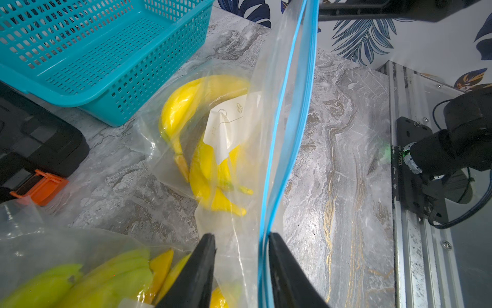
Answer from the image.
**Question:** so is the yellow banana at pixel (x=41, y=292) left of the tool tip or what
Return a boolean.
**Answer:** true

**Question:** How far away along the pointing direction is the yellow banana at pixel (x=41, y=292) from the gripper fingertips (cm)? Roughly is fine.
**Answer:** about 1 centimetre

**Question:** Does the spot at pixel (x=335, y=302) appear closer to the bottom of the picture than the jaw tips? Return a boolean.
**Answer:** true

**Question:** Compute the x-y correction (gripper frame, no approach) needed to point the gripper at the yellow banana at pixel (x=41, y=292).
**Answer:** 15.9 cm left; 7.1 cm down

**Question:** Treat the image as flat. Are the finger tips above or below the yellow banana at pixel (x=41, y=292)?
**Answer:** above

